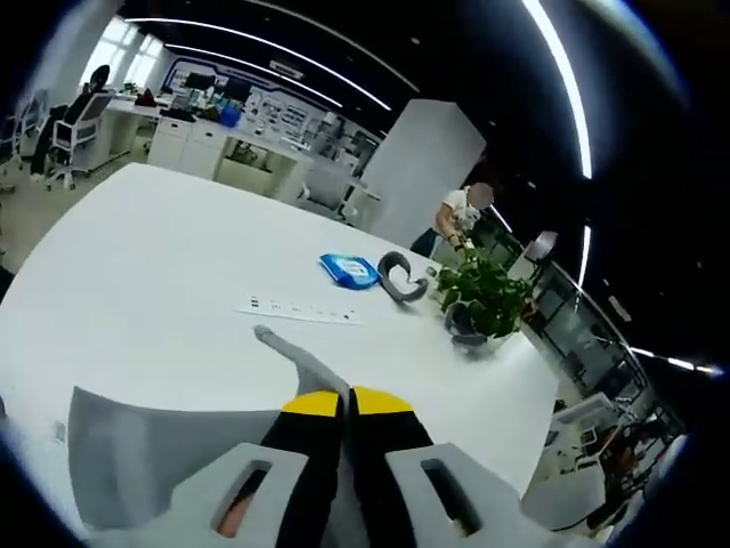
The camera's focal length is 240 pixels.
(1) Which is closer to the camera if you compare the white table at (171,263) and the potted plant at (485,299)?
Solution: white table
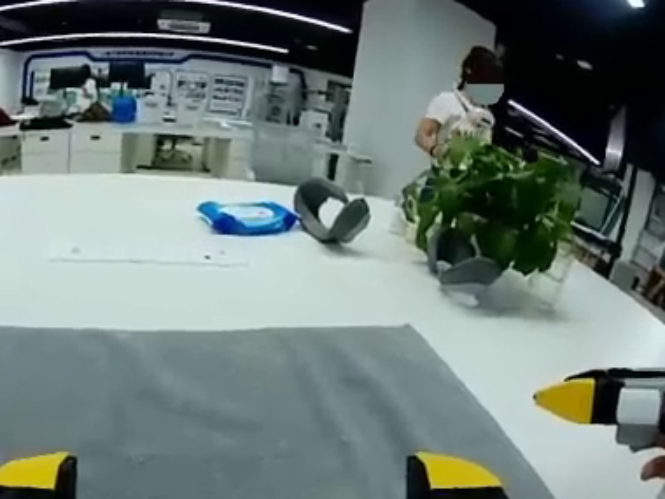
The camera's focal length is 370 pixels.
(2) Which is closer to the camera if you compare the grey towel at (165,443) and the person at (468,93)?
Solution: grey towel
